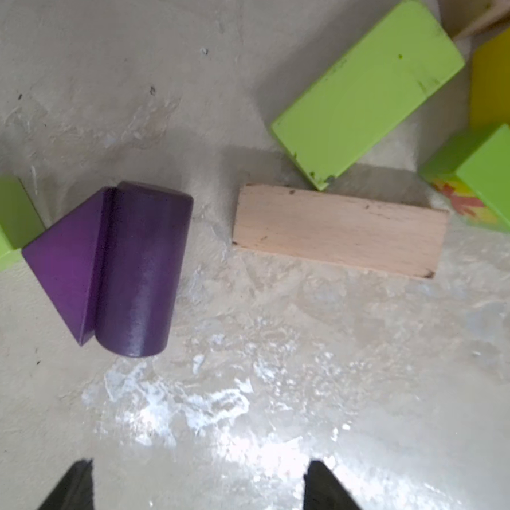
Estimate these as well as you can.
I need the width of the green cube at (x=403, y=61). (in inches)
1.1 inches
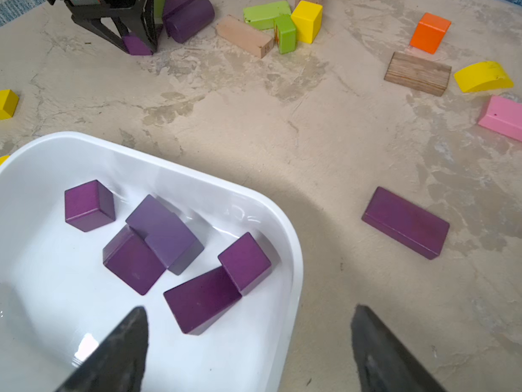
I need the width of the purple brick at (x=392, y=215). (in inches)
1.2 inches
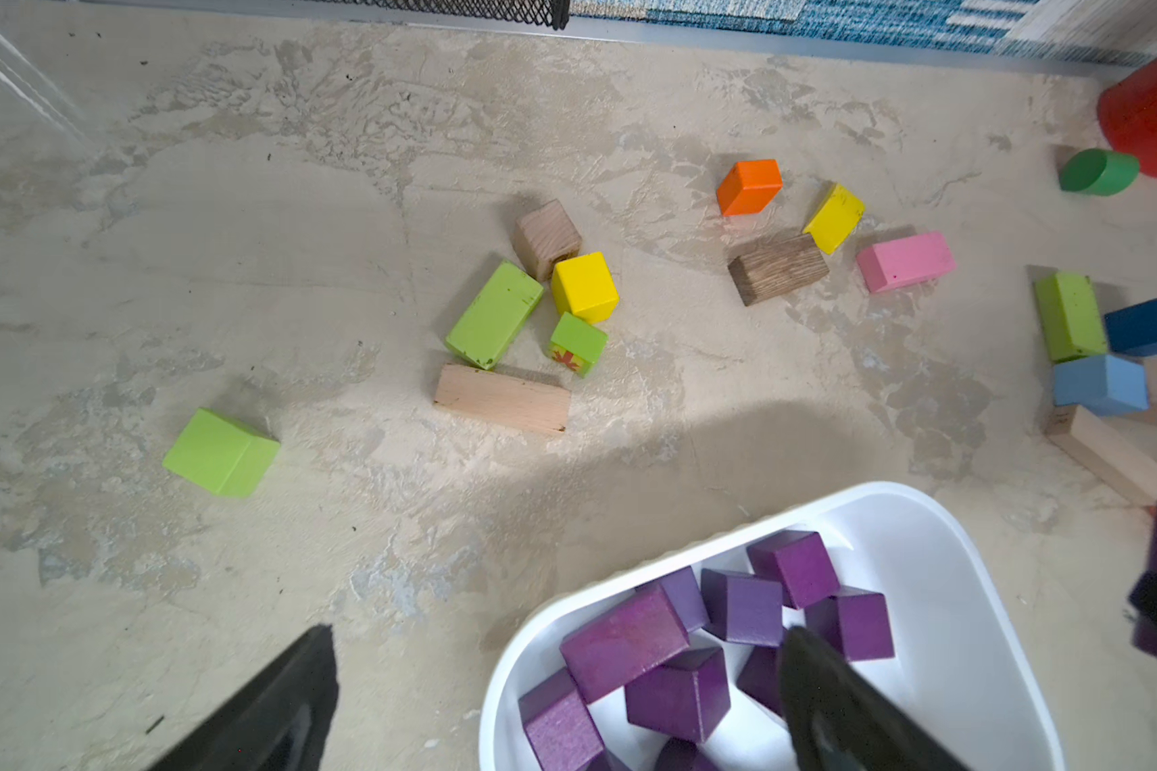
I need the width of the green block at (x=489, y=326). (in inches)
1.2 inches
